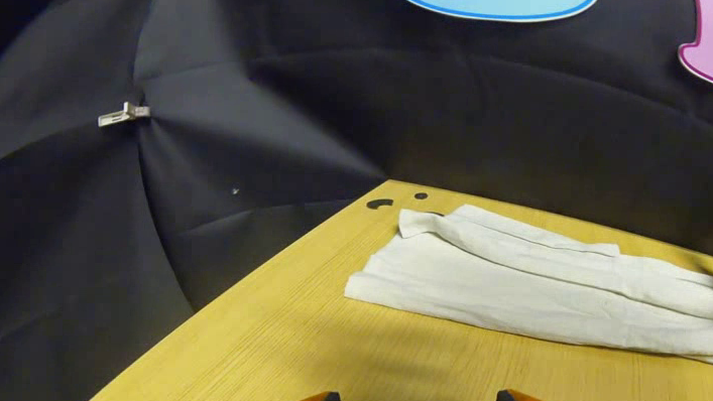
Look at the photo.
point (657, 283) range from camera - 26.1 centimeters
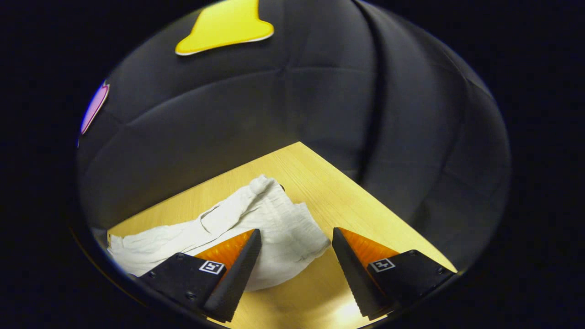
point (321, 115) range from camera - 31.3 centimeters
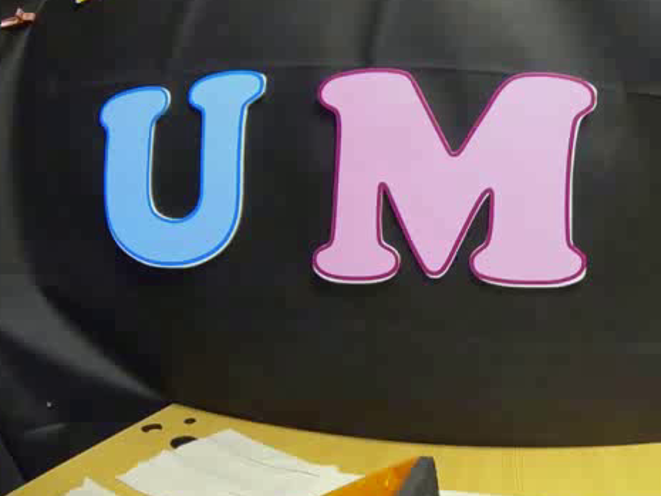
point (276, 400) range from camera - 66.7 centimeters
